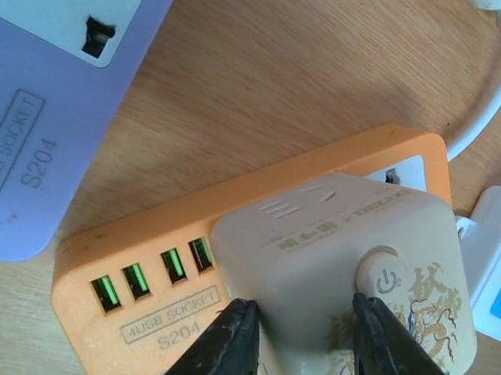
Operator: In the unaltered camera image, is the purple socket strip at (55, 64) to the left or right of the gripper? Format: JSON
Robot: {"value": "left"}
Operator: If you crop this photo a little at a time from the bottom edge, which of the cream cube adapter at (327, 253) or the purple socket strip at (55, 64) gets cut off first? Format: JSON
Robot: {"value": "the cream cube adapter"}
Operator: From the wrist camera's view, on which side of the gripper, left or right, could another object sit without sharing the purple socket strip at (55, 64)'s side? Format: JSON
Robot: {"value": "right"}
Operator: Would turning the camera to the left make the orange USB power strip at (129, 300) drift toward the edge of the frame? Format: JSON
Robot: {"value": "no"}
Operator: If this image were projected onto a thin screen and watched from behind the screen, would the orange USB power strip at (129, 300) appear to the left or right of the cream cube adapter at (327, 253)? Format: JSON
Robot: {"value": "right"}
